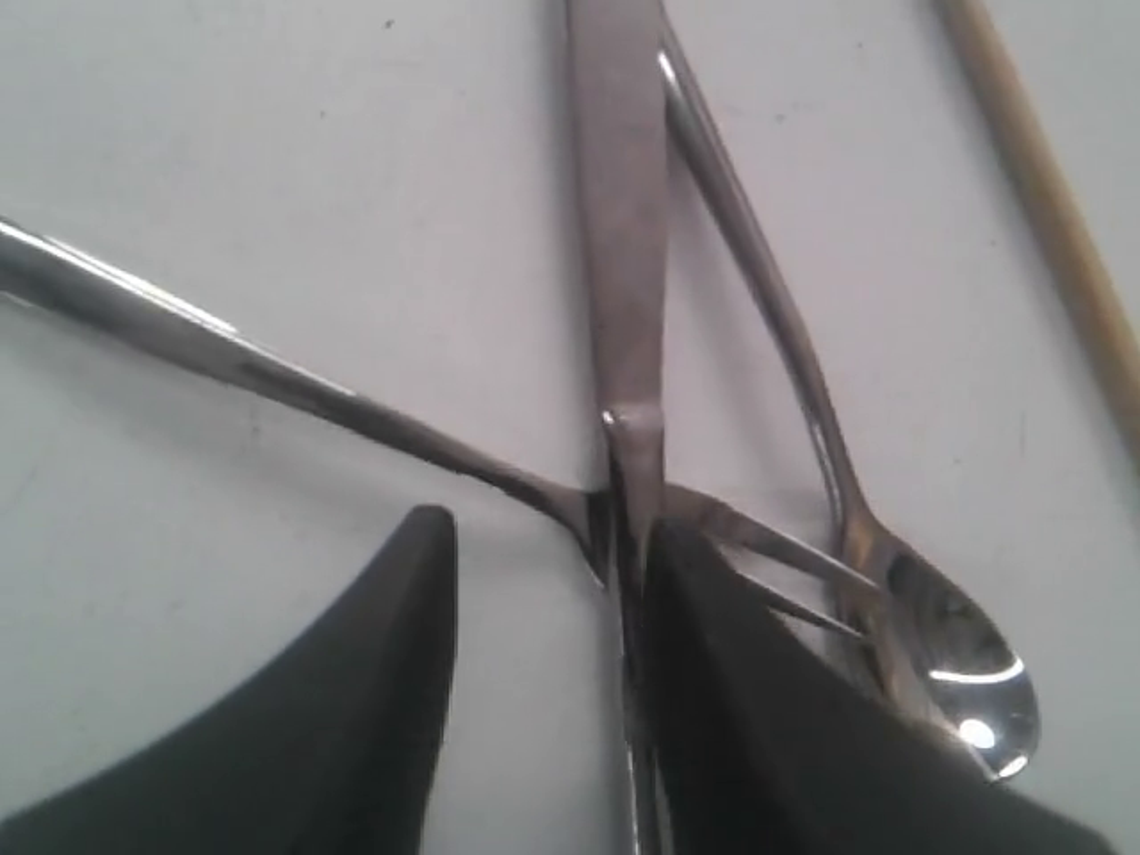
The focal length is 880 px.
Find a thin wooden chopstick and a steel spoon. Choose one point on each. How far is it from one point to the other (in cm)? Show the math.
Thin wooden chopstick: pixel (1082, 276), depth ≈ 17.8 cm
Steel spoon: pixel (944, 663), depth ≈ 15.6 cm
Difference in the image plane ≈ 8.0 cm
Depth difference = 17.8 − 15.6 = 2.2 cm
Straight-line distance = √(difference in the image plane² + depth difference²) = √(8.0² + 2.2²) = 8.3 cm
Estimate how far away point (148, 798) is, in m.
0.063
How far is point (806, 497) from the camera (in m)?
0.159
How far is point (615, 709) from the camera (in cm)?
14.8
